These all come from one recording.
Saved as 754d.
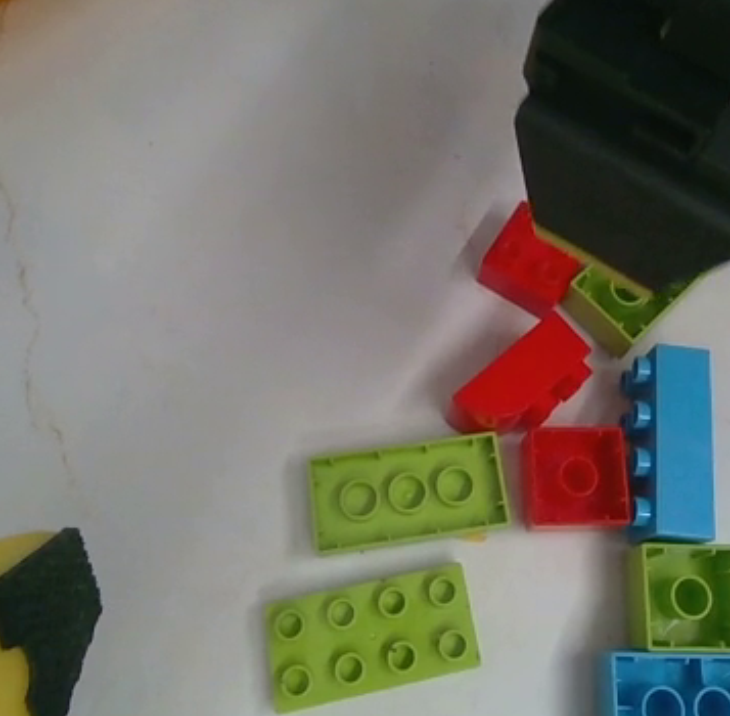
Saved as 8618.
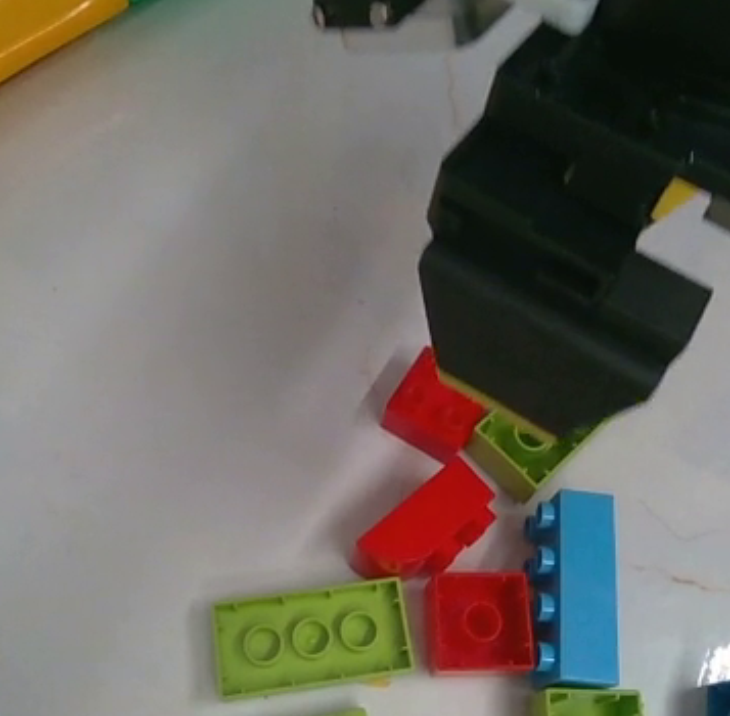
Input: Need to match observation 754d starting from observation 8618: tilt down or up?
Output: down
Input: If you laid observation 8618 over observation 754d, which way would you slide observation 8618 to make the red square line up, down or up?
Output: up
